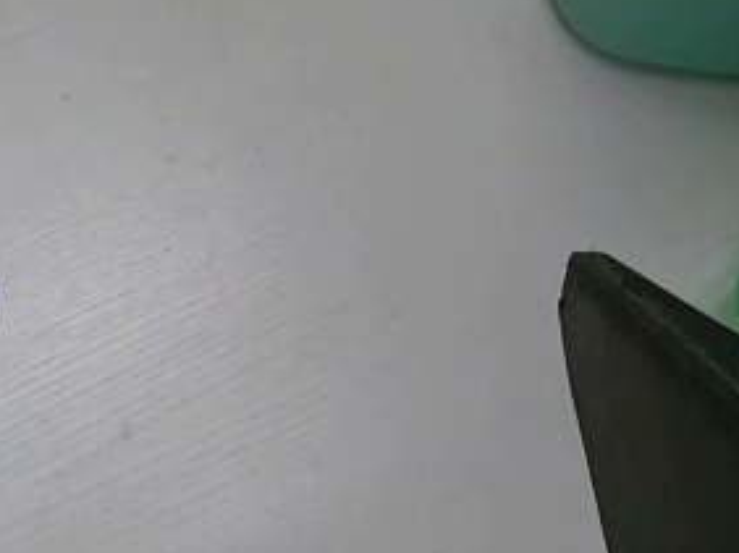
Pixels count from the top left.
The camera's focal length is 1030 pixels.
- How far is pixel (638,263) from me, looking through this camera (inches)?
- About 19.5 inches.
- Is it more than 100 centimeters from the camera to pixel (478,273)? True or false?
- False.
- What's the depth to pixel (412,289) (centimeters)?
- About 46.4 centimeters.
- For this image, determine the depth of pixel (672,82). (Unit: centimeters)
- About 53.2 centimeters.
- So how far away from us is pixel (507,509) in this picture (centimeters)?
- About 44.5 centimeters.
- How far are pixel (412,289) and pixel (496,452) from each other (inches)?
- About 3.1 inches.
